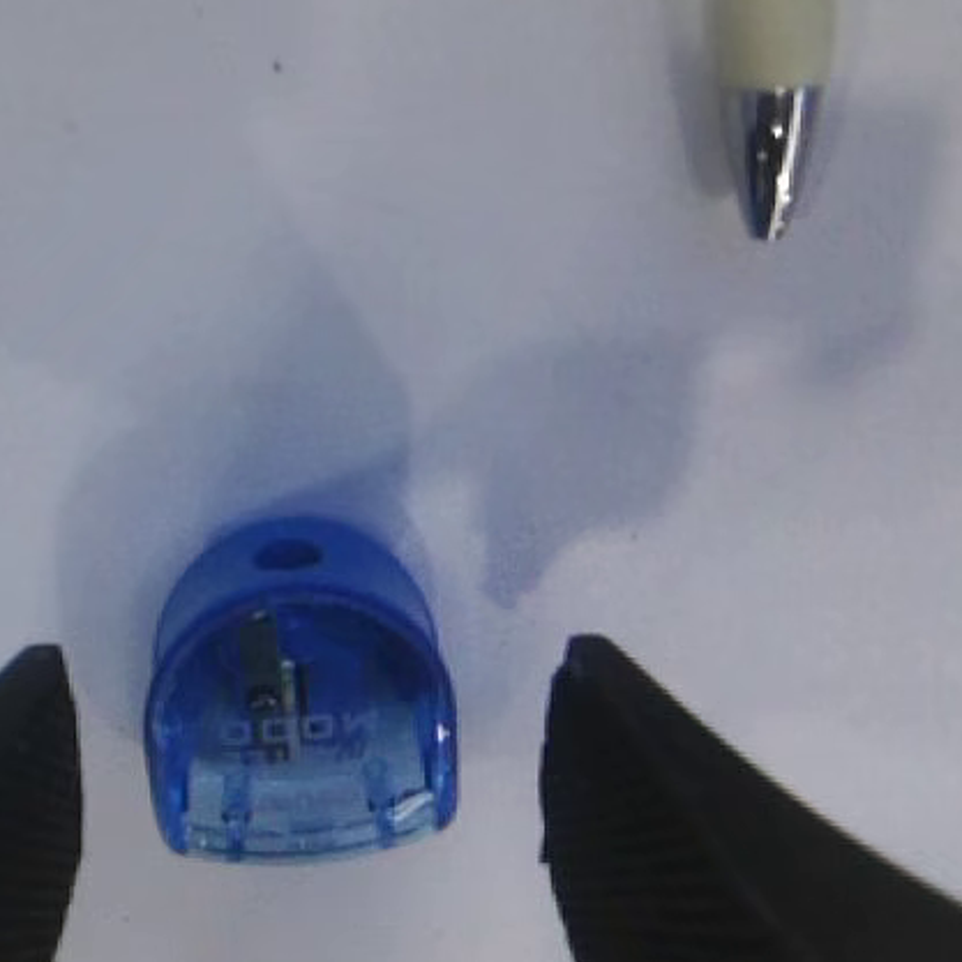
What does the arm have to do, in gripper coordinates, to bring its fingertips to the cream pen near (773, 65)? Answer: right 4.7 cm / up 6.0 cm / forward 1.8 cm
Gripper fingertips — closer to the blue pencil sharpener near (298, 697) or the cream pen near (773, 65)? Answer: blue pencil sharpener
